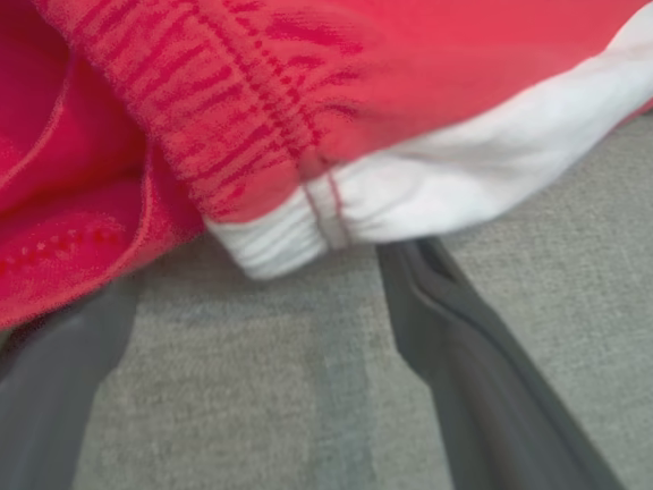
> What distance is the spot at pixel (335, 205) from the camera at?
86mm.
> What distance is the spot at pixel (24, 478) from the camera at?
61mm.
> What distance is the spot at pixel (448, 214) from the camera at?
98mm.
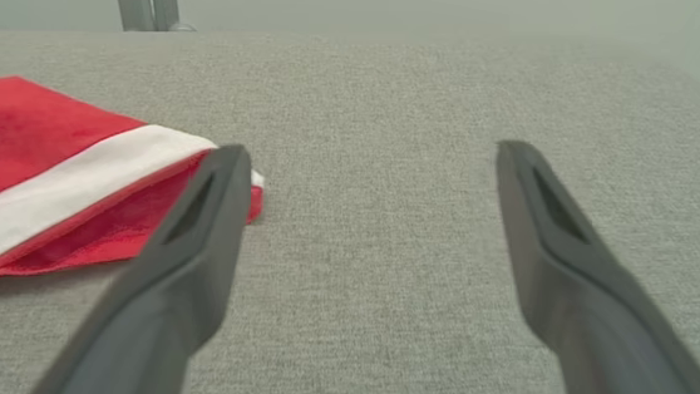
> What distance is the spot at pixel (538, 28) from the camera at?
807mm.
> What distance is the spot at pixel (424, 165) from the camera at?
331mm.
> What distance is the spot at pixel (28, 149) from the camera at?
262mm.
